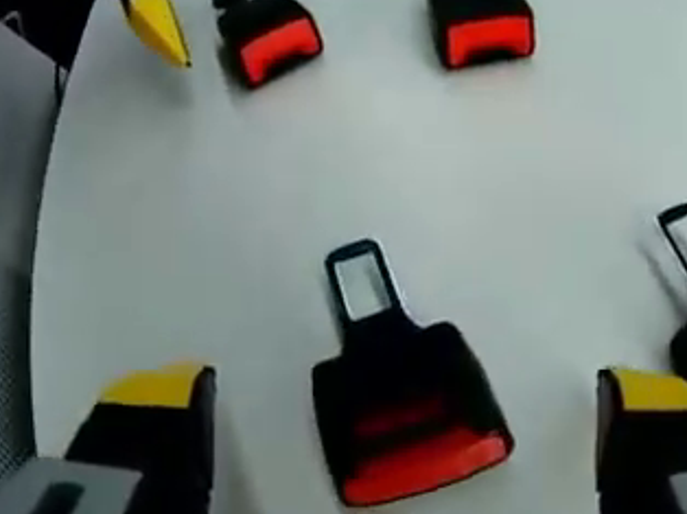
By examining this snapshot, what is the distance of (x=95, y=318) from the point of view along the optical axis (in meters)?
0.19

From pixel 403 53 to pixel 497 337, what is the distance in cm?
16.5

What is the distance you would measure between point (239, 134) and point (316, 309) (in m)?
0.11

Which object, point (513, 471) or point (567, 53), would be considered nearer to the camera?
point (513, 471)

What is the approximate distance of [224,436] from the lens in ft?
0.50

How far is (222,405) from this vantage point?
15.9 centimetres

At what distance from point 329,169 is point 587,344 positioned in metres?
0.13

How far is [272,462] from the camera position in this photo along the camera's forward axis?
14.5cm

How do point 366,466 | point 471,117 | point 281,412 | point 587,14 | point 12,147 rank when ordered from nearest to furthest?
point 366,466
point 281,412
point 471,117
point 587,14
point 12,147

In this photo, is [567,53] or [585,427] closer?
[585,427]

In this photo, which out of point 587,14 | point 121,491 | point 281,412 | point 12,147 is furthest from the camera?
point 12,147

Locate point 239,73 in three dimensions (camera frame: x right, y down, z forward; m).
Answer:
(-0.061, -0.102, 0.243)

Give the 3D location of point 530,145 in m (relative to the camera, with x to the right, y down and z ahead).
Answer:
(0.081, -0.046, 0.184)

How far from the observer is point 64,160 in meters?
0.26

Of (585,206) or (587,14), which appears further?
(587,14)

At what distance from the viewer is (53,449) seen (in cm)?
16.2

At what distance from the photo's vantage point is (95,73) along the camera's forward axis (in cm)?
31.2

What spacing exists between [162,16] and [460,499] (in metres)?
0.26

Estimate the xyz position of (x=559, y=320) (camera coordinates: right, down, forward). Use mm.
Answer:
(72, 24, 145)

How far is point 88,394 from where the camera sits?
0.565 ft

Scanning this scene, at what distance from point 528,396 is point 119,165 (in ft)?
0.77

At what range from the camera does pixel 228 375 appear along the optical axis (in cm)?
16.5

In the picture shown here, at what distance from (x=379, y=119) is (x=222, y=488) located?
0.17 m
